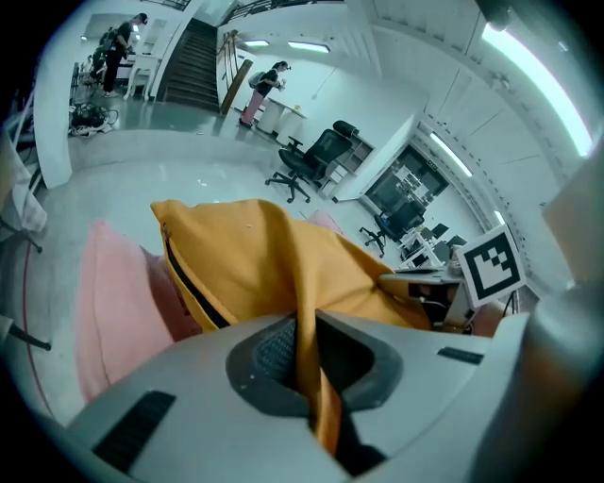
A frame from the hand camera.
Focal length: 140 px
- point (397, 168) depth (from camera): 3.8 m
- closer to camera (point (416, 224) vs point (418, 231)): point (416, 224)
- estimated depth of point (266, 162): 2.0 m
- range offset point (369, 164) behind point (212, 165): 1.0 m
